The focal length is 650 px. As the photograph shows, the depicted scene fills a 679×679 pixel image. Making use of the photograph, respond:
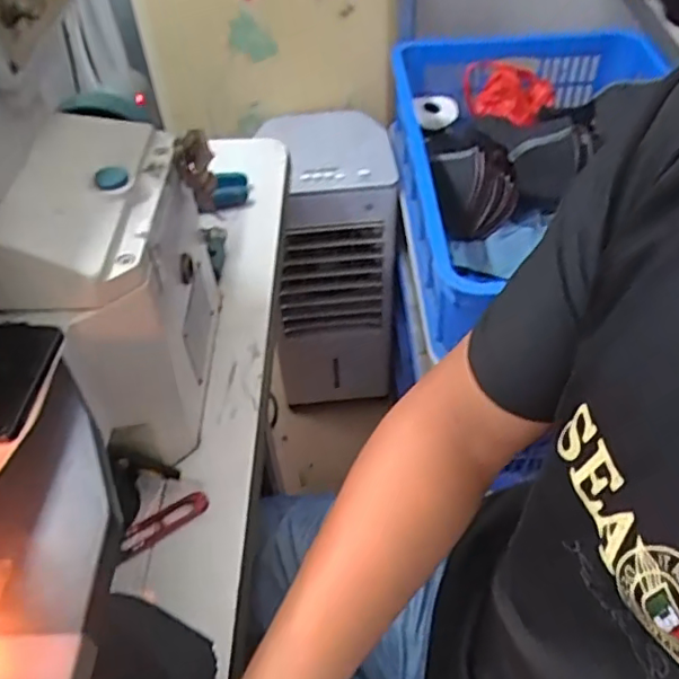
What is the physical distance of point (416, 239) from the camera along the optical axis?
3.041ft

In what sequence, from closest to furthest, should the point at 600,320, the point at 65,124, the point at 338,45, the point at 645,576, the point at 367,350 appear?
the point at 645,576 → the point at 600,320 → the point at 65,124 → the point at 338,45 → the point at 367,350

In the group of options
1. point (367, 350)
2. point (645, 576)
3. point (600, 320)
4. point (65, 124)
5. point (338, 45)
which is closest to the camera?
point (645, 576)

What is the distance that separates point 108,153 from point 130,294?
17.1 centimetres

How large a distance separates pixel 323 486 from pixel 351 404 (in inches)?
7.30

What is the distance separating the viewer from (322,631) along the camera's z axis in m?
0.367

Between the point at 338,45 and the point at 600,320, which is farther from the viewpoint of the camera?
the point at 338,45

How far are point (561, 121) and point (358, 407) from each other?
2.284 feet

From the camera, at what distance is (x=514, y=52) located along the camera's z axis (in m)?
1.051

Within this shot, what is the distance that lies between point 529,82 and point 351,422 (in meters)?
0.726

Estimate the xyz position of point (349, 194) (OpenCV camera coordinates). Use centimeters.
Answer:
(1.5, -22.1, 99.3)

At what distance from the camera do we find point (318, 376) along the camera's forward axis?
4.201 feet

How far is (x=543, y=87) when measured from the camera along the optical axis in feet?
3.442

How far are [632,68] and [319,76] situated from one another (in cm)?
49.9

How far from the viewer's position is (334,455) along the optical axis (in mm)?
1331

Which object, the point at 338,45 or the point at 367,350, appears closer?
the point at 338,45

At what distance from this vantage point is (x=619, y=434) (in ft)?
0.925

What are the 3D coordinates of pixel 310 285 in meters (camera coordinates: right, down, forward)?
(-0.050, -0.092, 1.123)

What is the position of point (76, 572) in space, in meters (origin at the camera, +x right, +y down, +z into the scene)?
(-0.127, 0.112, 0.313)

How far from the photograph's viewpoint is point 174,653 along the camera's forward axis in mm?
433

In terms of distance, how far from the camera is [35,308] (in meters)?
0.424

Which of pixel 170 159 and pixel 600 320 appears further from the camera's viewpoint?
pixel 170 159

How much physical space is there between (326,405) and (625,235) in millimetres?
1113
